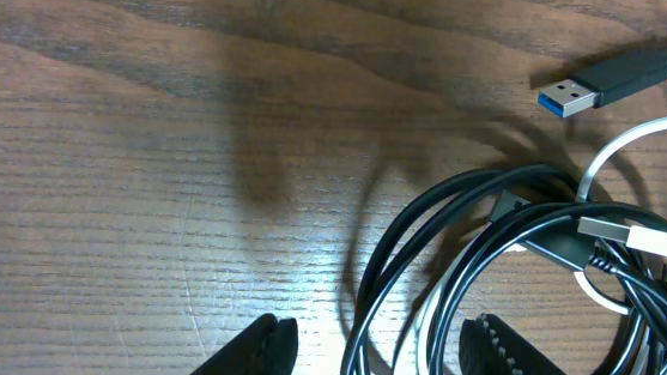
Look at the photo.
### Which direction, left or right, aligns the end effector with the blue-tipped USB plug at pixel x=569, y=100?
That's right.

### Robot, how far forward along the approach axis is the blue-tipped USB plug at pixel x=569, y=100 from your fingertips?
4.8 cm from the fingertips.

